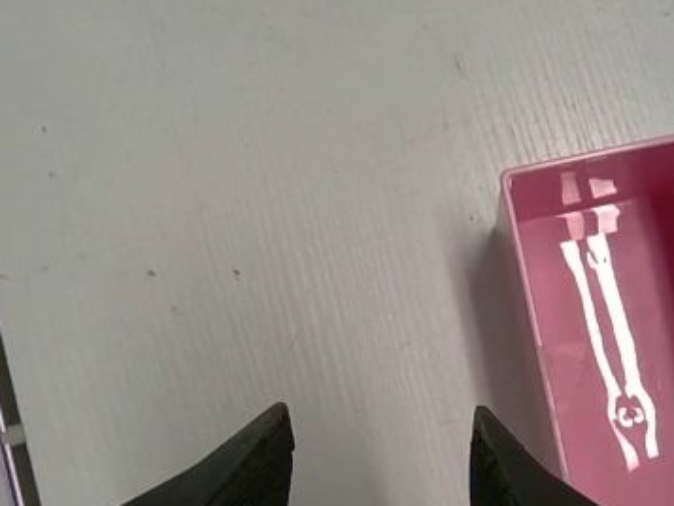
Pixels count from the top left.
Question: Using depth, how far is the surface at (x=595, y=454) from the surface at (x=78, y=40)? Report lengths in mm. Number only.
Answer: 268

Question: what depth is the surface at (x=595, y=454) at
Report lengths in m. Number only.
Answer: 0.262

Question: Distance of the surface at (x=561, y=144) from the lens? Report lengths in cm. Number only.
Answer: 28.8

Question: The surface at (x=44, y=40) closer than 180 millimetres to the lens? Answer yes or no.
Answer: No.

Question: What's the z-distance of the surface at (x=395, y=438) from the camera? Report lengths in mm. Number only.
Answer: 278

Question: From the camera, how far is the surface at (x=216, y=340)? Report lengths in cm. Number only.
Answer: 29.7

